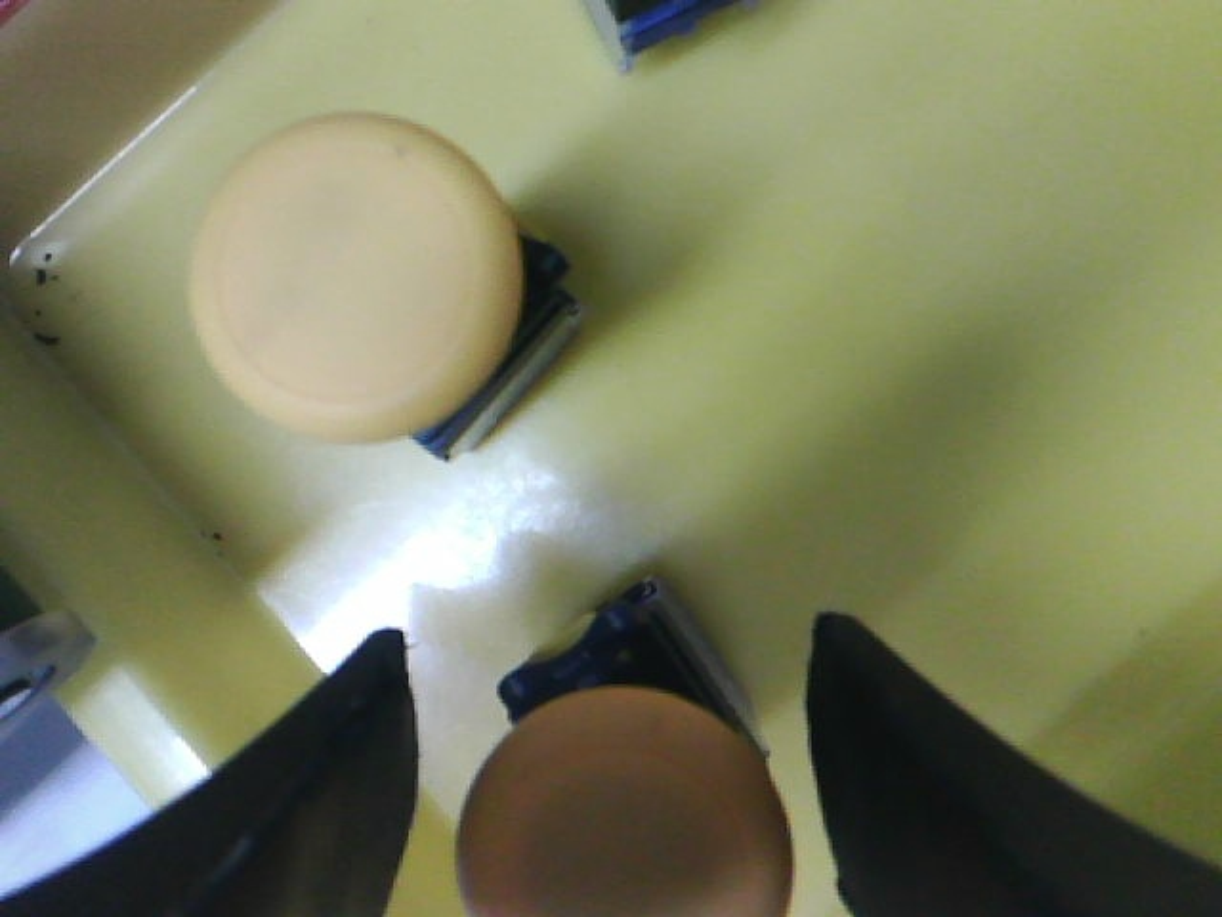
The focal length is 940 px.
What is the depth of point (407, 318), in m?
0.106
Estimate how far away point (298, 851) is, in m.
0.075
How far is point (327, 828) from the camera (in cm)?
8.3
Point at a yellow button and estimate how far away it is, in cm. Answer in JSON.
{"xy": [358, 266], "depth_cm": 10.7}
